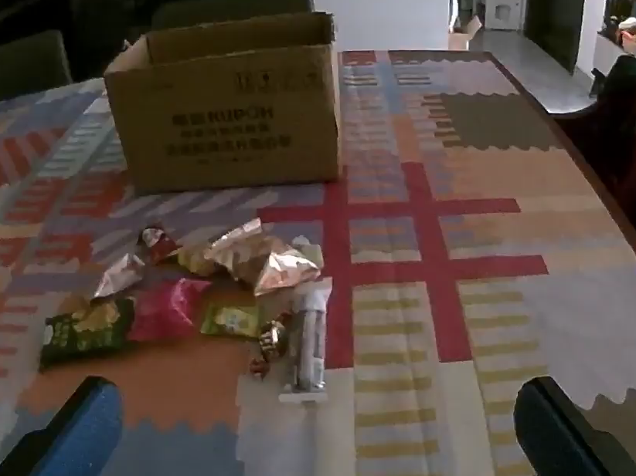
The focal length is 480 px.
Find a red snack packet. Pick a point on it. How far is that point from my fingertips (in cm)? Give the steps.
Where the fingertips would meet: at (323, 369), depth ≈ 12.9 cm
Red snack packet: at (168, 311), depth ≈ 34.4 cm
Forward = object depth - fingertip depth = 34.4 - 12.9 = 21.5 cm
Right of the fingertips ≈ -11.5 cm
Down from the fingertips ≈ 1.9 cm
Straight-line distance = √(forward² + right² + down²) = √(21.5² + (-11.5)² + 1.9²) = 24.5 cm
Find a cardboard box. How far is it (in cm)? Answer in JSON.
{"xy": [215, 105], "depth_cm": 44.0}
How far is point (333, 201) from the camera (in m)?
0.48
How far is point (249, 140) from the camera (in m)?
0.47
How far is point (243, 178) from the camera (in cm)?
49.9
